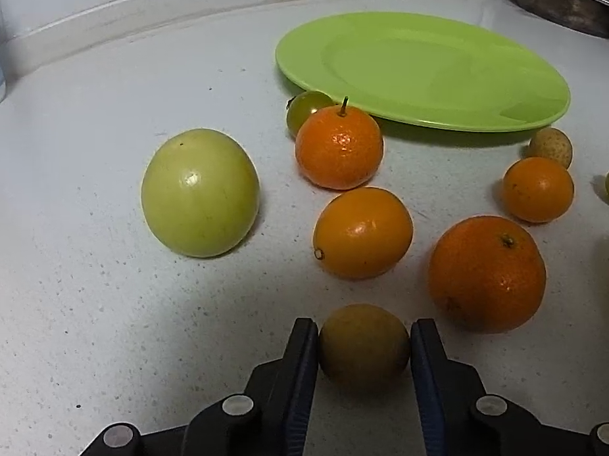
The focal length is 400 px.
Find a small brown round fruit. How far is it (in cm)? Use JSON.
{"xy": [364, 350], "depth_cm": 10.7}
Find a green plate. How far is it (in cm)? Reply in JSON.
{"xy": [421, 71], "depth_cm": 28.4}
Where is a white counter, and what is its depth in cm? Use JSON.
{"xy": [40, 307], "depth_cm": 12.7}
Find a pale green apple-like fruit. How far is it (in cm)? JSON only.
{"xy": [201, 192], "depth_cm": 13.2}
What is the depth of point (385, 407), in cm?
11.8
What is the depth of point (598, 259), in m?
0.17
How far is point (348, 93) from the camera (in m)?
0.23
